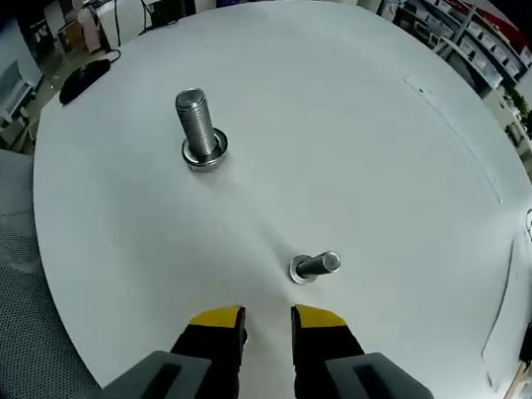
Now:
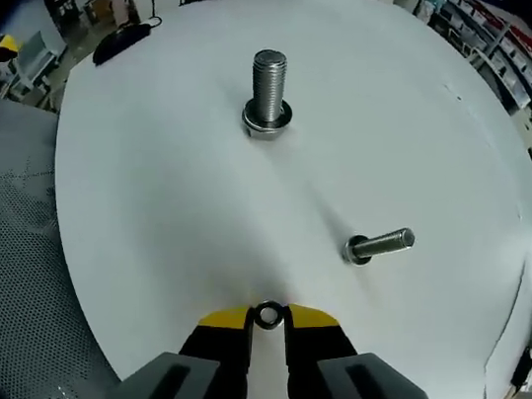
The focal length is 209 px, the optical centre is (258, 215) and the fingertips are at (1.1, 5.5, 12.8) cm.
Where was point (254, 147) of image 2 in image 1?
[197, 180]
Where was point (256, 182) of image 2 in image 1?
[200, 214]
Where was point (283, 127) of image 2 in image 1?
[222, 157]
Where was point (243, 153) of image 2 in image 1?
[188, 187]
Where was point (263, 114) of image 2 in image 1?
[199, 148]
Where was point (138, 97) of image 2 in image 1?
[99, 138]
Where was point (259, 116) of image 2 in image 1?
[196, 151]
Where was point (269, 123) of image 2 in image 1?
[208, 156]
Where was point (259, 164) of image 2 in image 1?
[204, 196]
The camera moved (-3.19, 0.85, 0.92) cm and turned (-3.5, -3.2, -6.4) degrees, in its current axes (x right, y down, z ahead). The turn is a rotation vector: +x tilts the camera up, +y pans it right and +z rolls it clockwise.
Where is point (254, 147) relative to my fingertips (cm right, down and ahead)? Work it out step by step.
In image 1: (197, 180)
Lens distortion: small
Corrected for the turn = (197, 180) rotated by (3.5, 3.2, 6.4) degrees = (214, 161)
Disparity in x = 214 − 254 = -40 px
Pixels from centre = 214 − 258 = -44 px
Depth = (focal length × move right − pixels from centre × move ahead) / disparity = (209 × (-3.19) − (-44) × 0.92) / (-40) = (-666.71 − (-40.48)) / (-40) = -626.23 / (-40) = 15.7 cm
Right of the camera ≈ -0.4 cm
Down from the camera ≈ -5.3 cm
From the fingertips = (right, down, depth) − fingertips = (-0.4, -5.3, 15.7) − (1.1, 5.5, 12.8) = (-1.5, -10.8, 2.9) cm
Between the fingers? no
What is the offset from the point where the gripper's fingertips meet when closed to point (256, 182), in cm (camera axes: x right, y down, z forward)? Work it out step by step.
In image 1: (200, 214)
Lens distortion: small
Corrected for the turn = (200, 214) rotated by (3.5, 3.2, 6.4) degrees = (213, 196)
Disparity in x = 213 − 256 = -43 px
Pixels from centre = 213 − 258 = -45 px
Depth = (focal length × move right − pixels from centre × move ahead) / disparity = (209 × (-3.19) − (-45) × 0.92) / (-43) = (-666.71 − (-41.4)) / (-43) = -625.31 / (-43) = 14.5 cm
Right of the camera = (x − centre x) × depth / focal length = (256 − 258) × 14.5 / 209 = -0.1 cm
Down from the camera = (y − centre y) × depth / focal length = (182 − 215) × 14.5 / 209 = -2.3 cm
From the fingertips = (right, down, depth) − fingertips = (-0.1, -2.3, 14.5) − (1.1, 5.5, 12.8) = (-1.2, -7.8, 1.7) cm
Between the fingers? no
